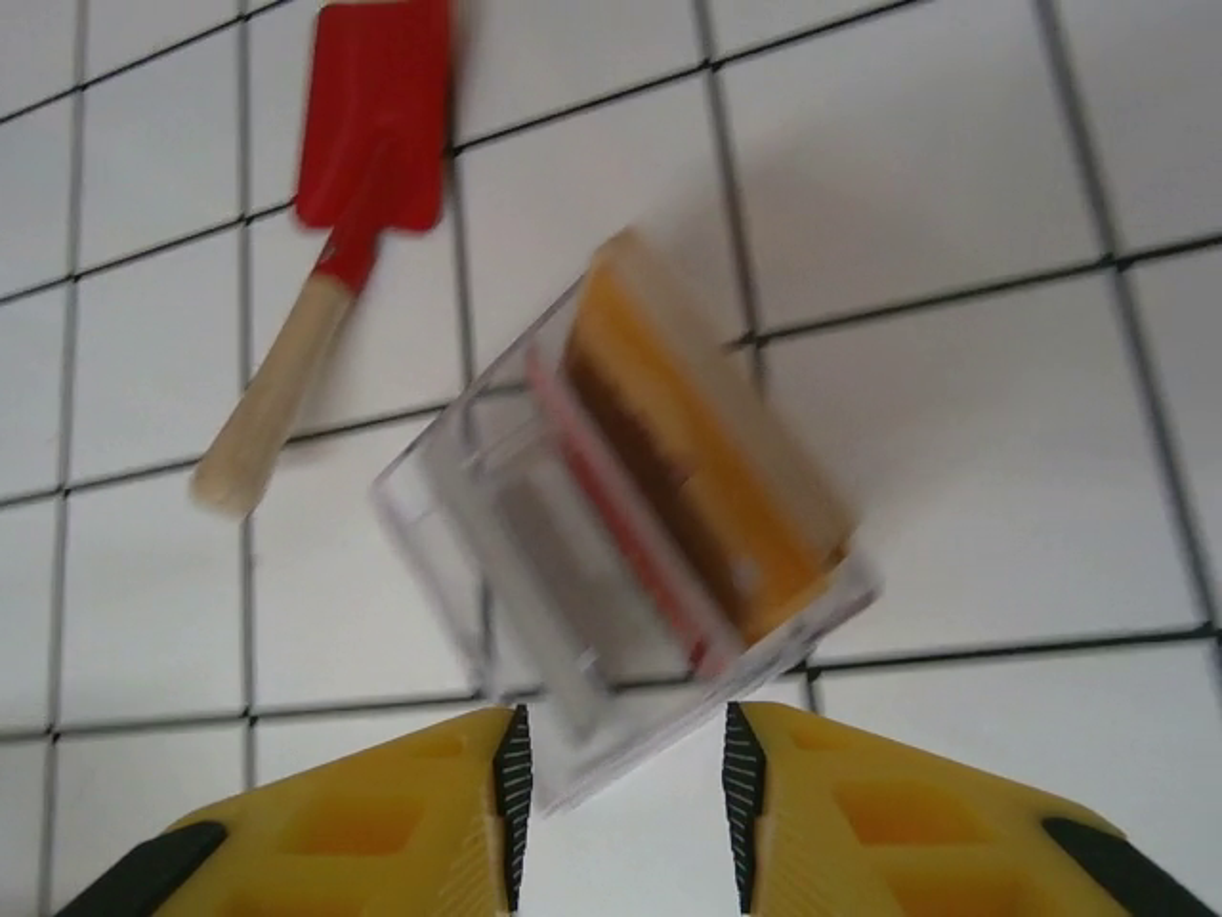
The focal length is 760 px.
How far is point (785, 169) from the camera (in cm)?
24.1
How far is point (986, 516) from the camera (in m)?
0.206
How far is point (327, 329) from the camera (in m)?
0.271
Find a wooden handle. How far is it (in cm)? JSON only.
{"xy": [231, 476], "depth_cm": 24.1}
